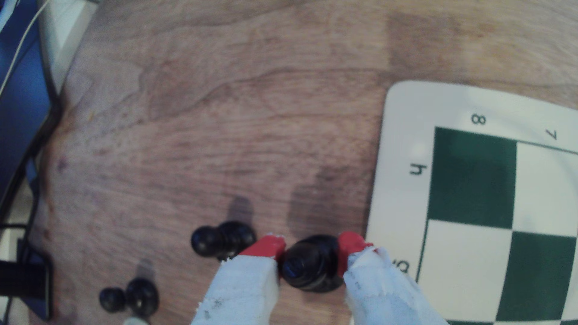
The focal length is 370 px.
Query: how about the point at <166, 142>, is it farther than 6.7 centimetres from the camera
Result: Yes
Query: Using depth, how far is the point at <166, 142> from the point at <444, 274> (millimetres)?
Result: Around 135 millimetres
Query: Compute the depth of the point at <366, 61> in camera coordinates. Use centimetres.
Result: Around 15.3 centimetres
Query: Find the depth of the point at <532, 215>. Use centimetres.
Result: Around 12.2 centimetres
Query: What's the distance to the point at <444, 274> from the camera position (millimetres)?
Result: Around 126 millimetres
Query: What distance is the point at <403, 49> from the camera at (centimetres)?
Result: Around 15.0 centimetres
